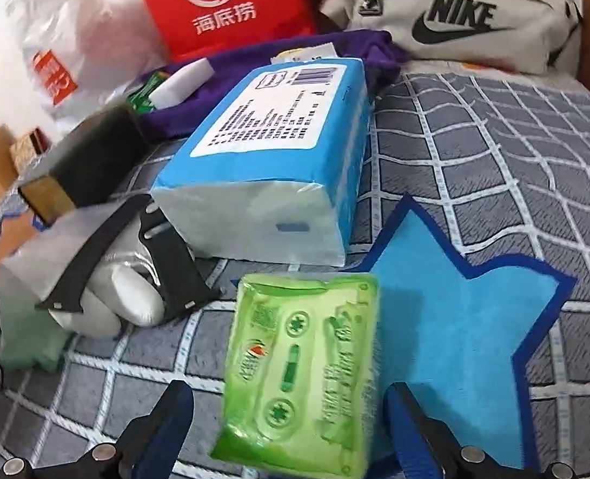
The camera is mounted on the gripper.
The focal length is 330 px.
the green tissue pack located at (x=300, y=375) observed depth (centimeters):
9.8
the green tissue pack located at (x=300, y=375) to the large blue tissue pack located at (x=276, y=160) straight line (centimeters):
8.7
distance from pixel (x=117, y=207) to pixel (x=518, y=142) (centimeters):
30.4
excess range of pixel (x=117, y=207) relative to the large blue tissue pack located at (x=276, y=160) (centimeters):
8.5
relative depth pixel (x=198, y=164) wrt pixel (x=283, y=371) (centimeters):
5.2
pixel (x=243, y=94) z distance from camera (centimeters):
20.2
